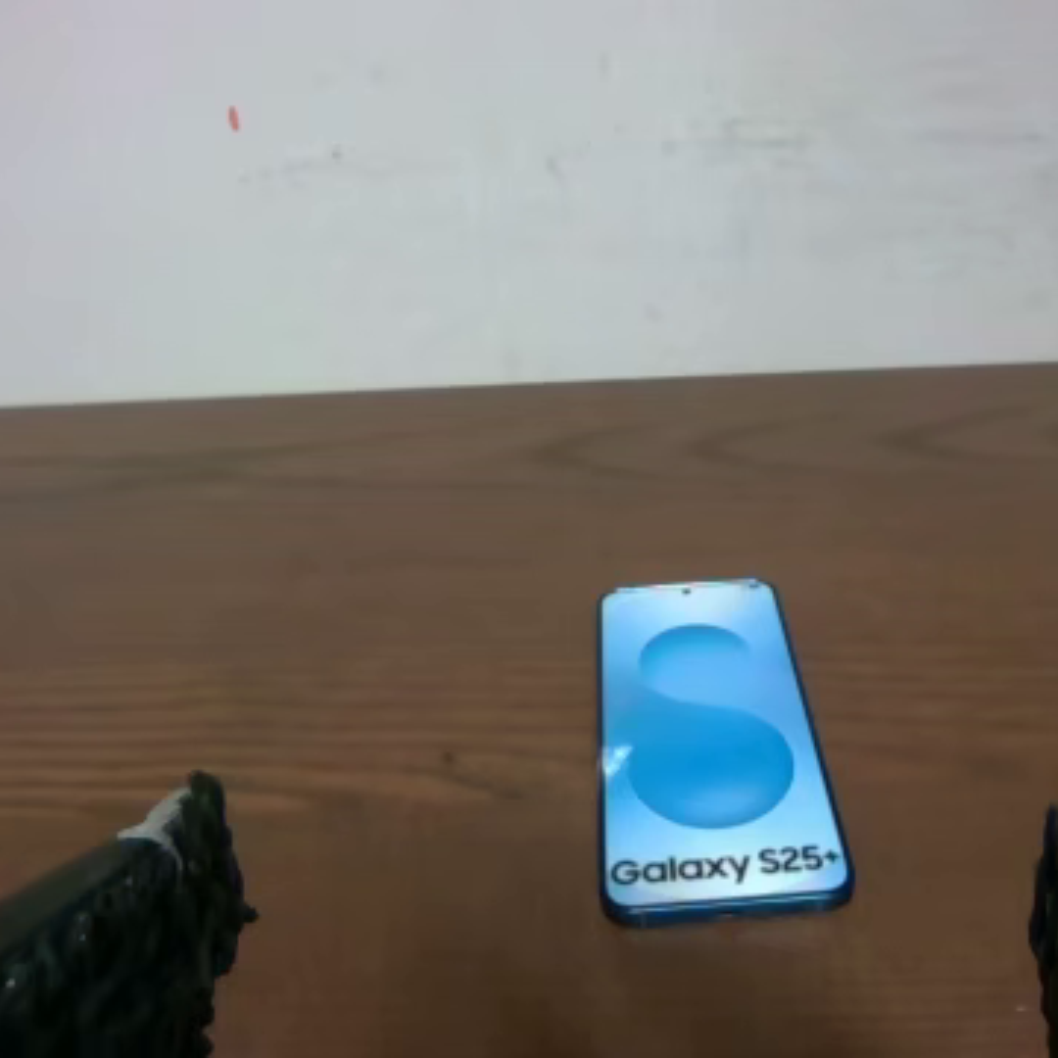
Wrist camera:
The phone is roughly 7.3 cm across.
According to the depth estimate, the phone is 29.4 cm from the camera.
